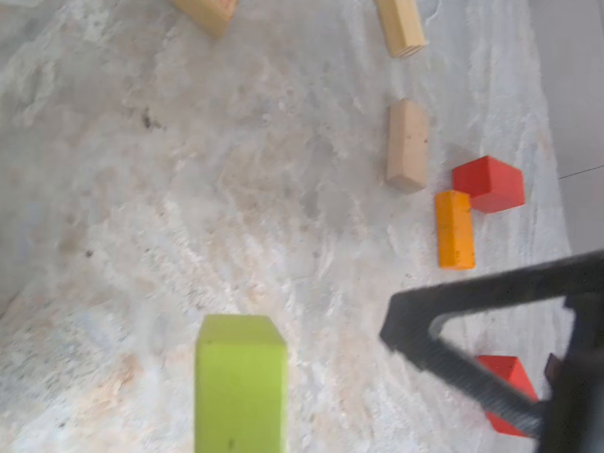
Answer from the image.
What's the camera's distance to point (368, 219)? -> Estimated at 12 inches.
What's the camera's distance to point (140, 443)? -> Estimated at 6 inches.
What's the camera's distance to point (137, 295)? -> Estimated at 7 inches.
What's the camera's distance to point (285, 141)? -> Estimated at 10 inches.
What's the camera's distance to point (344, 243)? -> Estimated at 11 inches.
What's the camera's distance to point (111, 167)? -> Estimated at 7 inches.
